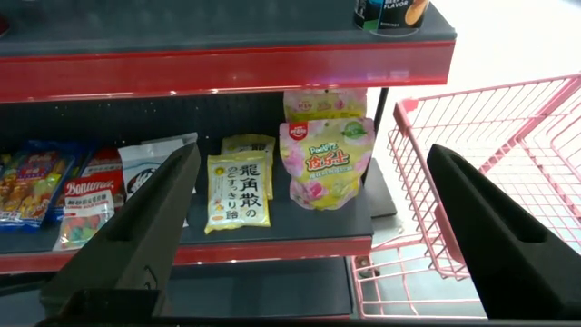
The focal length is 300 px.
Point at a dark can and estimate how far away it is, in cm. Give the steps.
Position in the image: (379, 14)
Edges: (354, 15), (423, 15)
Size in the image = 423 − 354 = 69 px
Actual size ≈ 6.1 cm
Distance = focal length × actual size / size in the image = 300 × 6.1 / 69 = 26.5 cm
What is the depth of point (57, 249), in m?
0.589
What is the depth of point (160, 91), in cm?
28.0
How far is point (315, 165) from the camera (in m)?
0.562
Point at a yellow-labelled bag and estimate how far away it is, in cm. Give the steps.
Position in the image: (237, 169)
Edges: (207, 193), (265, 190)
Size in the image = √((265 − 207)² + (193 − 190)²) = 58 px
Actual size ≈ 12.5 cm
Distance = focal length × actual size / size in the image = 300 × 12.5 / 58 = 64.7 cm
